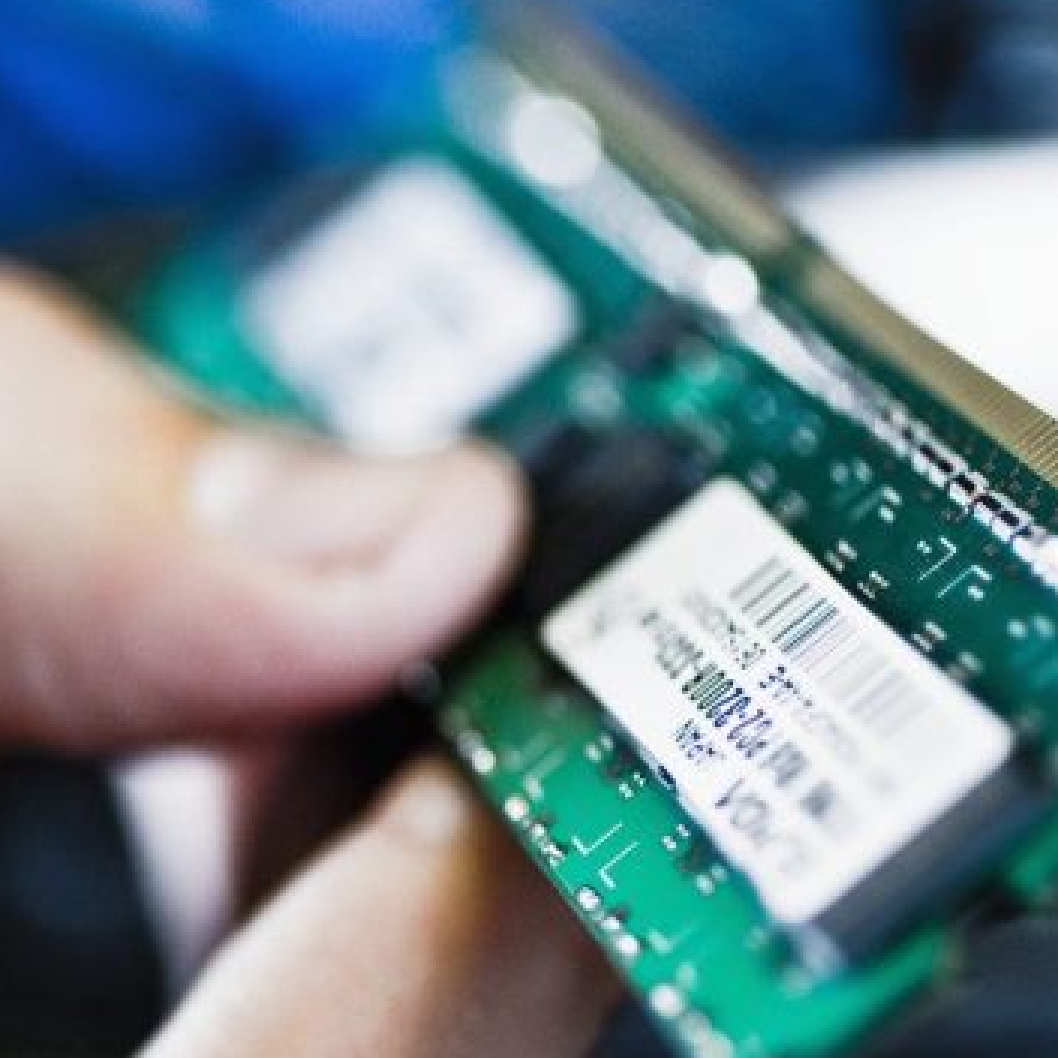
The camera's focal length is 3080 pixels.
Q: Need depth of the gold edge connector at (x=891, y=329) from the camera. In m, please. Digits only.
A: 0.148
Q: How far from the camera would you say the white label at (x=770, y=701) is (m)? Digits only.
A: 0.139
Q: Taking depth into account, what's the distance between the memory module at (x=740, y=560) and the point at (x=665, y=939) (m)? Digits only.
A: 0.019
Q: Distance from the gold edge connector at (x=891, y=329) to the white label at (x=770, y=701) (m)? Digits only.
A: 0.021
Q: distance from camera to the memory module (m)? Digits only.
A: 0.146
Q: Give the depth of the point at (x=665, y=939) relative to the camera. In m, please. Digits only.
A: 0.139
